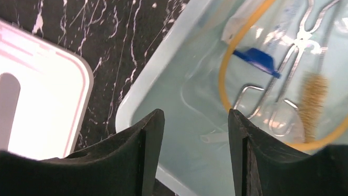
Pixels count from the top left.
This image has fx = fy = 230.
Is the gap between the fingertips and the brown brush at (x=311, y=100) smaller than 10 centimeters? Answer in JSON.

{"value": false}

